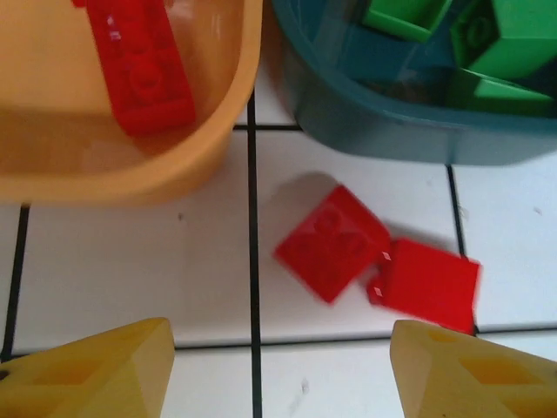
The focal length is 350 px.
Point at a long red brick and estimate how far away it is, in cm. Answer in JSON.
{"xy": [139, 61], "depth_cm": 14.4}
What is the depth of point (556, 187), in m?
0.177
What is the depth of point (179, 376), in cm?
14.1
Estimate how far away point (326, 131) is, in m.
0.143
